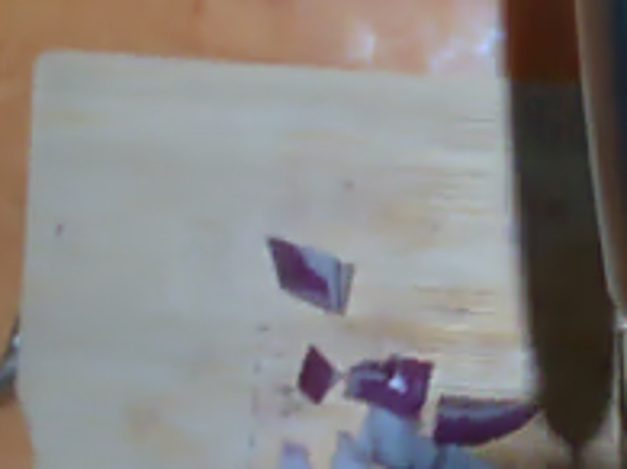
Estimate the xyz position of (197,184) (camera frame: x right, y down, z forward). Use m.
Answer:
(-0.026, -0.011, 0.335)

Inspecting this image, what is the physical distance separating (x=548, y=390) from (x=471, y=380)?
0.017 meters

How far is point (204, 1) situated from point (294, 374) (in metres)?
0.092

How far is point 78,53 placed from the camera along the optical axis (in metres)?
0.340

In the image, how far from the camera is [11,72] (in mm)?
360

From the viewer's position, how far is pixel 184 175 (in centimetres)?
33.5

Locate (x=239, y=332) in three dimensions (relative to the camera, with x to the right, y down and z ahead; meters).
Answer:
(-0.017, 0.022, 0.332)

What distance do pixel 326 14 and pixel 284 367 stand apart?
0.278 feet

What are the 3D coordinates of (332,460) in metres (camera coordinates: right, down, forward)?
(0.004, 0.051, 0.325)

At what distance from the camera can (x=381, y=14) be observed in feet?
1.139

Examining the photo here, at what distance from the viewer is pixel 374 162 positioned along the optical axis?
0.330 m

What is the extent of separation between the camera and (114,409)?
0.336 metres

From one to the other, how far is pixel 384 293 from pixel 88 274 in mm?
68

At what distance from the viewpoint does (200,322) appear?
334 millimetres

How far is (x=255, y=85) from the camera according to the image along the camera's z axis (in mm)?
334

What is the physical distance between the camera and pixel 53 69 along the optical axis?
34.1 centimetres

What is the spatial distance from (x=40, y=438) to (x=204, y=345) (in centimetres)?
4.4
